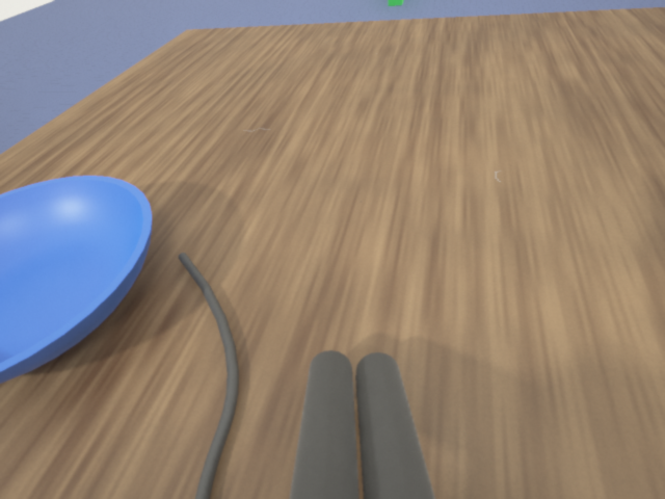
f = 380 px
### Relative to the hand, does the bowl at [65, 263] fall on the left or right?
left

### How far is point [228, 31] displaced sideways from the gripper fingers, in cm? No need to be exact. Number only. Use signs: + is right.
-12

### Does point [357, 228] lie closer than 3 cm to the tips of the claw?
No

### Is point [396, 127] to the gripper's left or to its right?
right

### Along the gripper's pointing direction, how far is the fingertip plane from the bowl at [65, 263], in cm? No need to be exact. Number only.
5

